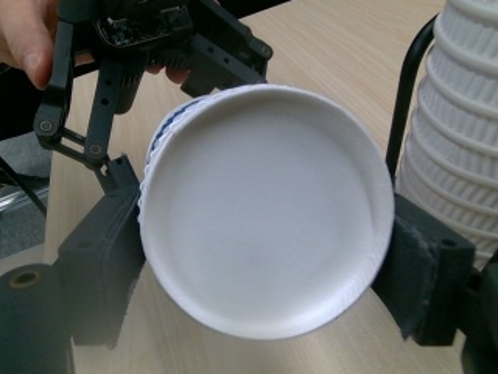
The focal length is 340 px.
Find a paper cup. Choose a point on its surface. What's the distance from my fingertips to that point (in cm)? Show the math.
Where the fingertips would meet: at (243, 206), depth ≈ 11.2 cm
Paper cup: at (266, 204), depth ≈ 7.9 cm
Ahead = object depth − fingertip depth = 7.9 − 11.2 = -3.3 cm
Right of the fingertips ≈ 0.3 cm
Down from the fingertips ≈ -0.2 cm
Total distance = √(ahead² + right² + down²) = √((-3.3)² + 0.3² + (-0.2)²) = 3.3 cm
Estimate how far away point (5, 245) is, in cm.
130.6
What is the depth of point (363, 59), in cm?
36.3
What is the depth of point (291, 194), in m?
0.08
